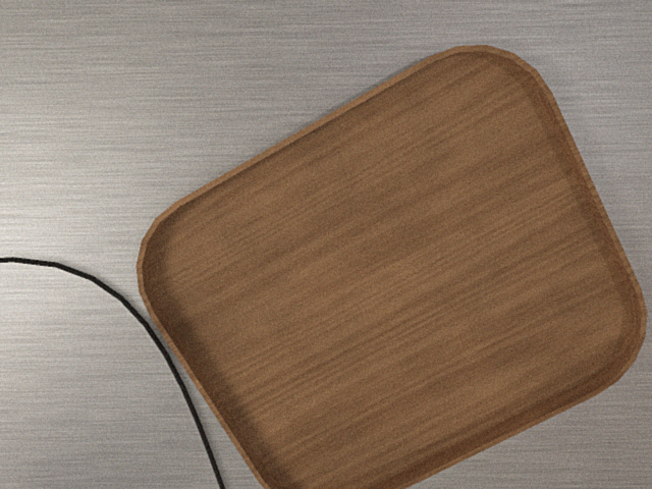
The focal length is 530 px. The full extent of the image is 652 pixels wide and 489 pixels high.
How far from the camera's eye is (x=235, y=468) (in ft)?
1.298

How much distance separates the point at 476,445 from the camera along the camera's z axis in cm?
37.7

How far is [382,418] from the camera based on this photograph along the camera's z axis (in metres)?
0.385

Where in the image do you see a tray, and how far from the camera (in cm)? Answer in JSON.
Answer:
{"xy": [397, 280], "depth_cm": 36.4}

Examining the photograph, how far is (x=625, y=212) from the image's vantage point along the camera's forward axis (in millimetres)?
359

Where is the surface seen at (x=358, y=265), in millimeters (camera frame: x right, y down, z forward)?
(22, 14, 362)

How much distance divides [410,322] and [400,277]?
33mm

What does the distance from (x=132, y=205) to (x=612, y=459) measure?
0.391 metres

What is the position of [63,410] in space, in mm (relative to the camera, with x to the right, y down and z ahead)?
(-190, 120, 386)

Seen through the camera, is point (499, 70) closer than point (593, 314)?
Yes

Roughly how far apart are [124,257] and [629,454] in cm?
39.2

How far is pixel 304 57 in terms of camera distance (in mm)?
338

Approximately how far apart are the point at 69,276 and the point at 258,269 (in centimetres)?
13.0

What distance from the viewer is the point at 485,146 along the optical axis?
1.137 feet

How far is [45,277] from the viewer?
36.6cm

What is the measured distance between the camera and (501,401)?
0.383 m

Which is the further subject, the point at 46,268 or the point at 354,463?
the point at 354,463
